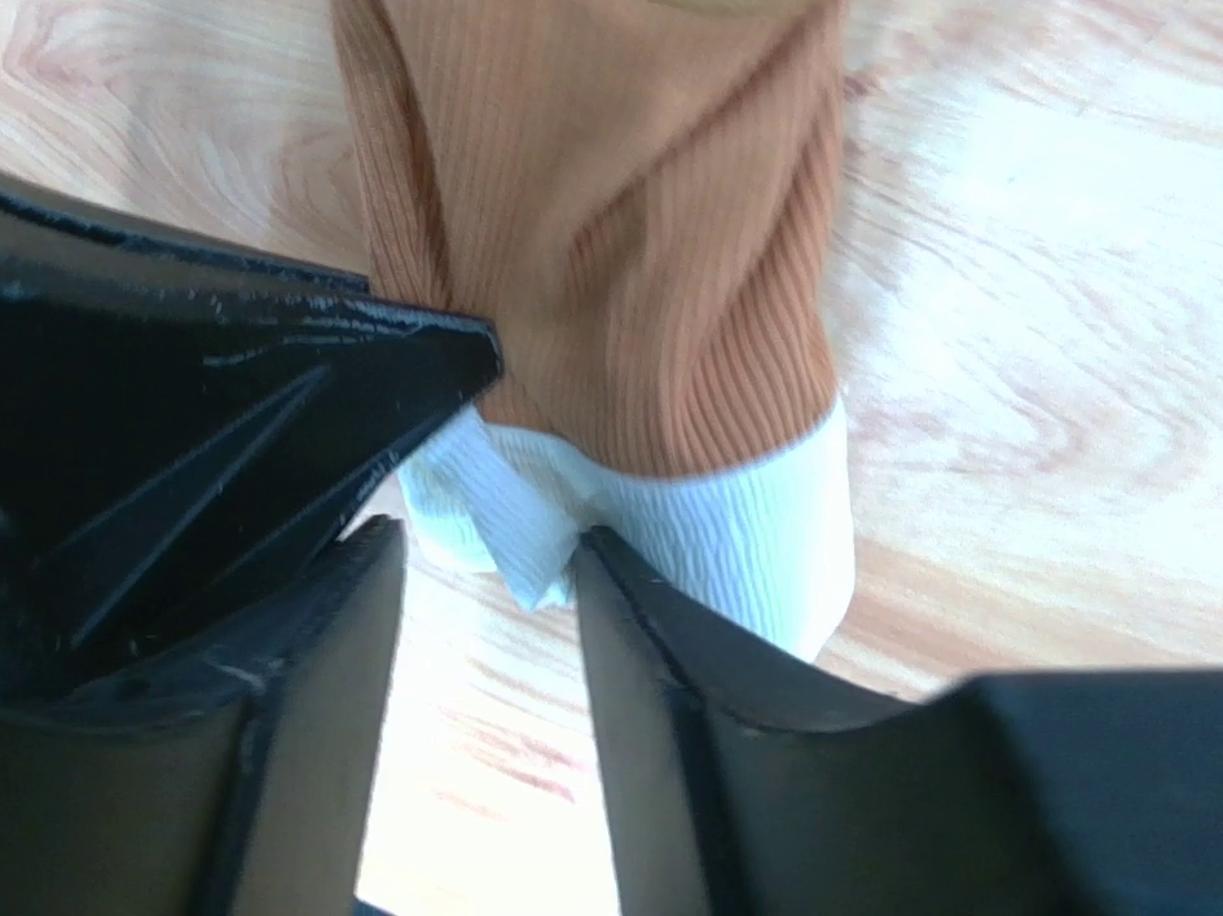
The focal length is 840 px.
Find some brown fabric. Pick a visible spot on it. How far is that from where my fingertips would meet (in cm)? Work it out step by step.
Where the fingertips would meet: pixel (484, 543), depth ≈ 14.9 cm
Brown fabric: pixel (598, 122), depth ≈ 11.6 cm
Forward = object depth - fingertip depth = 11.6 - 14.9 = -3.3 cm
Right of the fingertips ≈ 1.6 cm
Down from the fingertips ≈ -6.3 cm
Total distance = √(forward² + right² + down²) = √((-3.3)² + 1.6² + (-6.3)²) = 7.3 cm
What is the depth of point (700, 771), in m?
0.06
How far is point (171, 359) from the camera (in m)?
0.10
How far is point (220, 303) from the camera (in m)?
0.10
